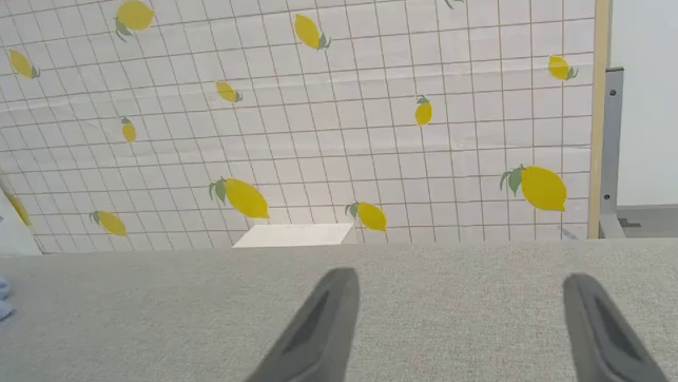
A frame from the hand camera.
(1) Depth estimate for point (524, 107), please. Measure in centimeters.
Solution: 77.8
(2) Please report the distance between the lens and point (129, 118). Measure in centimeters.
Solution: 103.8
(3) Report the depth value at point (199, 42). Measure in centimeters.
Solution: 92.6
